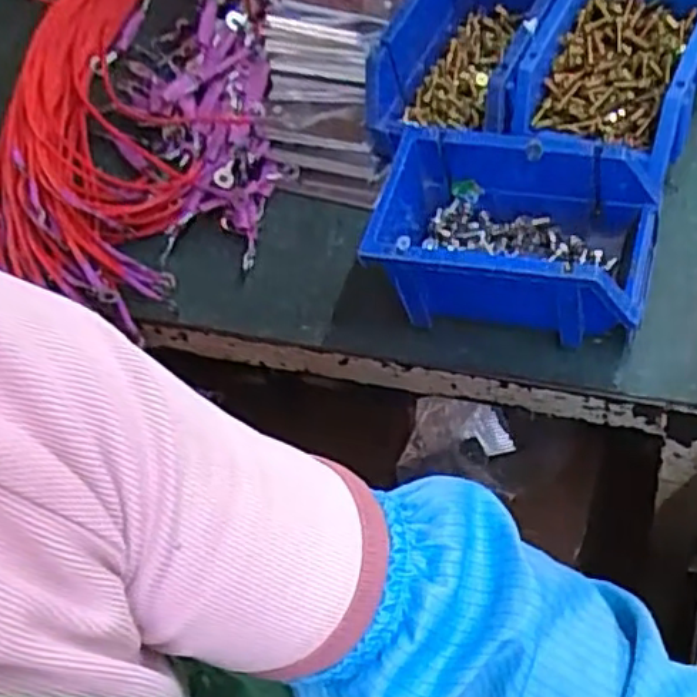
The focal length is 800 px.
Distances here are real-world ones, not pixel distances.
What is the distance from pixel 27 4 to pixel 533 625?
2.357ft

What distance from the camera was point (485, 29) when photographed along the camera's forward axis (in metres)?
0.63

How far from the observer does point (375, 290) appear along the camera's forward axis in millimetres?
554

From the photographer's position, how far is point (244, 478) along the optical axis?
0.849ft

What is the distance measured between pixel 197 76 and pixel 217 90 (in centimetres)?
1.9

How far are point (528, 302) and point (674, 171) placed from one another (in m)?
0.17

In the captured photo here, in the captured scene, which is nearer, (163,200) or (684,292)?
(684,292)

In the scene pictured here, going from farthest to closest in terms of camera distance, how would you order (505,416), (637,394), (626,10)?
(505,416) → (626,10) → (637,394)

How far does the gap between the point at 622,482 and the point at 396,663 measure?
0.60 metres

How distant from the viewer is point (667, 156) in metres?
0.51

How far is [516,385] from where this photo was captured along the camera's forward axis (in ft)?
1.60

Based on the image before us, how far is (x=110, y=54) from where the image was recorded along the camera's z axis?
2.388 ft

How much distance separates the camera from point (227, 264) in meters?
0.58

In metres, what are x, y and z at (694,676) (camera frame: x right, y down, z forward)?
(0.136, 0.130, 0.284)

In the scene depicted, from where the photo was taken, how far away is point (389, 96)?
603mm

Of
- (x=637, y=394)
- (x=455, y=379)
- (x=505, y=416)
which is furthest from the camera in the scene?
(x=505, y=416)

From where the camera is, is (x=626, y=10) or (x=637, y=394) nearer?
(x=637, y=394)

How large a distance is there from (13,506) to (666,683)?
22.6 cm

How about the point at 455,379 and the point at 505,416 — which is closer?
the point at 455,379

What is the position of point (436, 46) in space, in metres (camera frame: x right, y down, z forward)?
(0.071, -0.219, 0.621)

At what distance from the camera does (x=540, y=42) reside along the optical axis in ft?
1.76

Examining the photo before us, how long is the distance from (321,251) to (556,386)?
19.9cm

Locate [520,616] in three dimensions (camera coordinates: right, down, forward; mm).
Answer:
(63, 98, 278)
